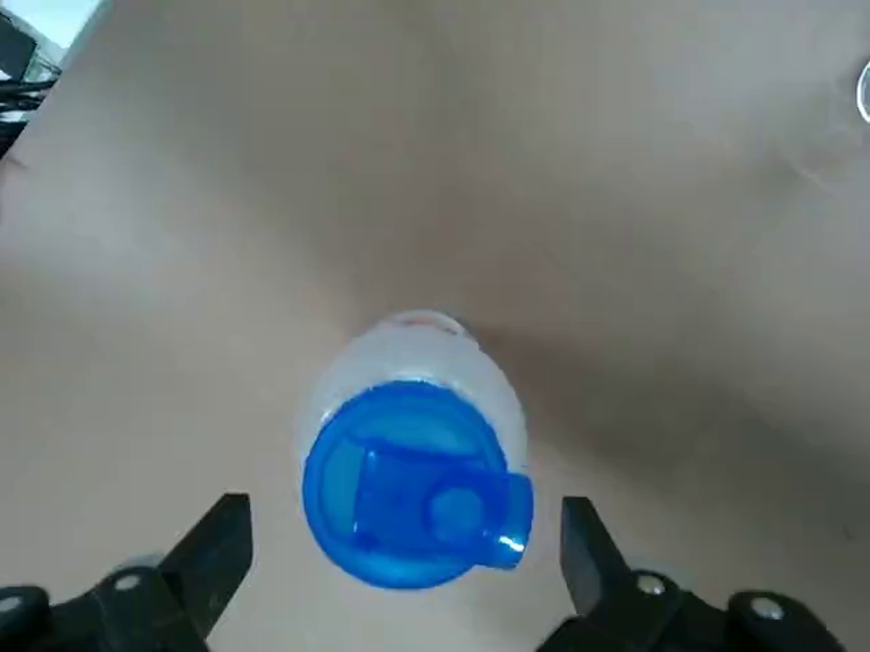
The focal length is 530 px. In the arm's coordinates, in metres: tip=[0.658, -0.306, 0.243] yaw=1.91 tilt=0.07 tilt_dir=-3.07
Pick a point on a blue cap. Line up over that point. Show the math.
Blue cap: pixel (409, 482)
Going straight down, the gripper lands at: (409, 504)
Gap right in the image ~ 0.000 m
Gap up in the image ~ 0.010 m
Image right, in the arm's axes = (cos(yaw), sin(yaw)) = (cos(1.91), sin(1.91)) = (-0.333, 0.943)
Image up, in the arm's axes = (-sin(yaw), cos(yaw)) = (-0.943, -0.333)
Move = gap right * image right + gap up * image up = 0.000 * (-0.333, 0.943) + 0.010 * (-0.943, -0.333) = (-0.009, -0.003) m
Target = tip + move = (0.658, -0.306) + (-0.009, -0.003) = (0.649, -0.309) m
Distance to move = sqrt((-0.009)**2 + (-0.003)**2) = 0.009 m
Lined up already (within 0.02 m)? 0.009 < 0.02, so yes
